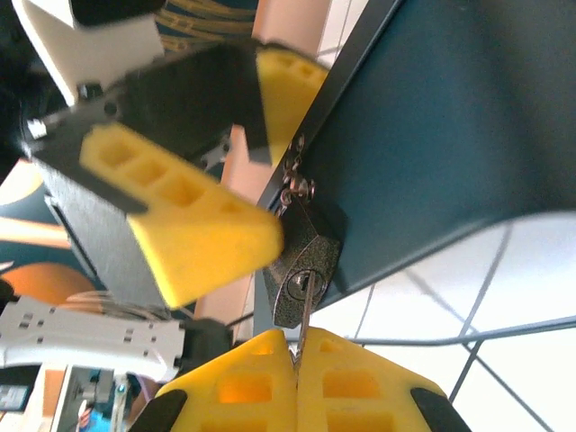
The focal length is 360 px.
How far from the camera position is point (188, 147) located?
170 mm

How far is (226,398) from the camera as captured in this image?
0.233 feet

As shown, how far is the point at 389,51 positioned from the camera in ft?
0.295

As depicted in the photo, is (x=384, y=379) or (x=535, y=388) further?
(x=535, y=388)

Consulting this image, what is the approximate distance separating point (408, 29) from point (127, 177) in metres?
0.081

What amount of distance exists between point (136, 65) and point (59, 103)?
42mm

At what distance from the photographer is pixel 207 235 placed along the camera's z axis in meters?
0.093

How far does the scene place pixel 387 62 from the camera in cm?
9.0

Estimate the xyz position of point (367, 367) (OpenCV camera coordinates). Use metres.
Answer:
(0.016, 0.029, 0.070)

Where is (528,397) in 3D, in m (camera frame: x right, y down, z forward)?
(0.114, 0.084, 0.167)

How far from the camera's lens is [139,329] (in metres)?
0.436

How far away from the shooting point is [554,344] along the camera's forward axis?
160mm

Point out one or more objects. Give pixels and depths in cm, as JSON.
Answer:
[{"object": "padlock", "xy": [301, 274], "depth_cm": 9.8}]

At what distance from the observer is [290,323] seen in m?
0.104

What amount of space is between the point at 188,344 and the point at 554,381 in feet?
1.300

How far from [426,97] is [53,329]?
0.456 m

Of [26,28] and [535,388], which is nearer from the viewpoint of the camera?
[26,28]

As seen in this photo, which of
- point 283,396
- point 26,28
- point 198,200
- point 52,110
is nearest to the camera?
point 283,396
